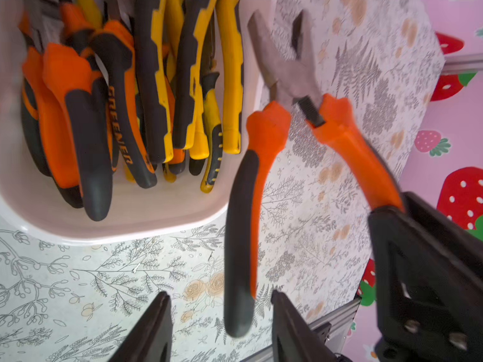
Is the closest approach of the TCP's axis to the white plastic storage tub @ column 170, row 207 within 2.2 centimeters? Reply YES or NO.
NO

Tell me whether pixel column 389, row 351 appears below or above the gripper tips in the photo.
below

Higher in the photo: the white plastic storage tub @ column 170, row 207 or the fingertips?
the white plastic storage tub @ column 170, row 207

